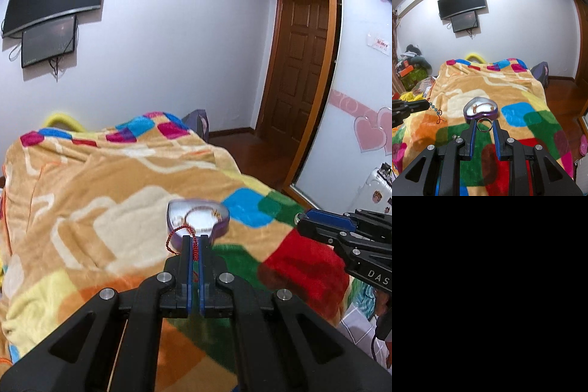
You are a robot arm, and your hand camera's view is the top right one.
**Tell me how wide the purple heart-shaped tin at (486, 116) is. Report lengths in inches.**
4.0 in

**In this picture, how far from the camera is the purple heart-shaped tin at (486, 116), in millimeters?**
255 mm

